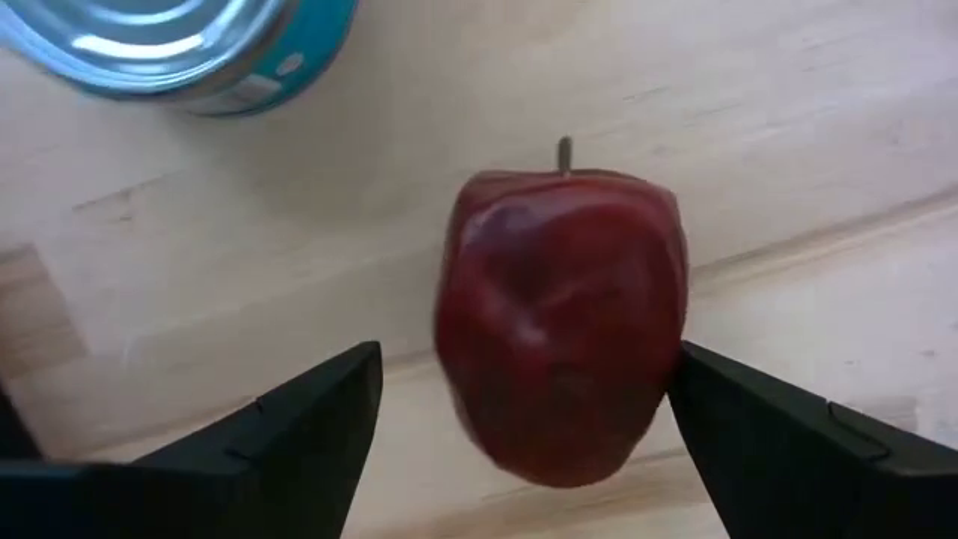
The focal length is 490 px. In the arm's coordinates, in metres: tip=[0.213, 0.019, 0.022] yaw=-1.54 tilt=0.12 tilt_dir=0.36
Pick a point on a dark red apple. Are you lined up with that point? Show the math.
Dark red apple: pixel (562, 324)
Going straight down, the gripper lands at: (528, 358)
Gap right in the image ≈ 0.005 m
Gap up in the image ≈ 0.014 m
Image right, in the arm's axes = (cos(yaw), sin(yaw)) = (cos(-1.54), sin(-1.54)) = (0.031, -1.000)
Image up, in the arm's axes = (-sin(yaw), cos(yaw)) = (1.000, 0.031)
Move = gap right * image right + gap up * image up = 0.005 * (0.031, -1.000) + 0.014 * (1.000, 0.031) = (0.014, -0.005) m
Target = tip + move = (0.213, 0.019) + (0.014, -0.005) = (0.227, 0.014) m
Length of the move = sqrt(0.014^2 + (-0.005)^2) = 0.015 m
Lined up (within 0.02 m)? 0.015 < 0.02, so yes
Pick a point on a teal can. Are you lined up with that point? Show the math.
Teal can: pixel (178, 44)
Going straight down, the gripper lands at: (528, 358)
Gap right in the image ≈ -0.075 m
Gap up in the image ≈ 0.068 m
Image right, in the arm's axes = (cos(yaw), sin(yaw)) = (cos(-1.54), sin(-1.54)) = (0.031, -1.000)
Image up, in the arm's axes = (-sin(yaw), cos(yaw)) = (1.000, 0.031)
Move = gap right * image right + gap up * image up = -0.075 * (0.031, -1.000) + 0.068 * (1.000, 0.031) = (0.066, 0.077) m
Target = tip + move = (0.213, 0.019) + (0.066, 0.077) = (0.279, 0.096) m
Length of the move = sqrt(0.066^2 + 0.077^2) = 0.101 m
Lined up (within 0.02 m)? 0.101 >= 0.02, so no
